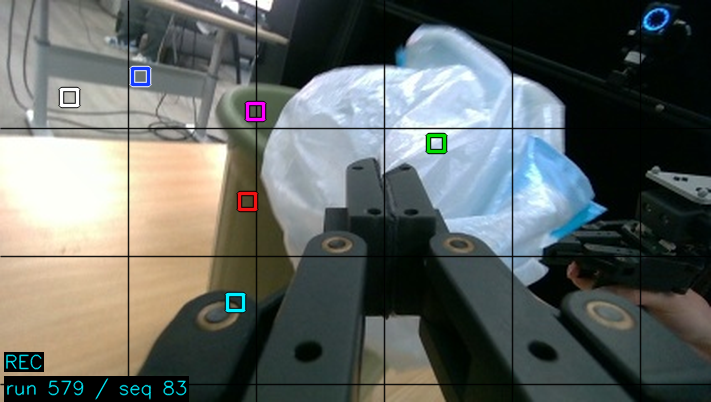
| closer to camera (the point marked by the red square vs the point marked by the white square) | the point marked by the red square |
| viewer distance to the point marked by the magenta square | 28 cm |
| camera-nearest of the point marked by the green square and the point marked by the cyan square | the point marked by the cyan square |
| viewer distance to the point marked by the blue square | 177 cm |
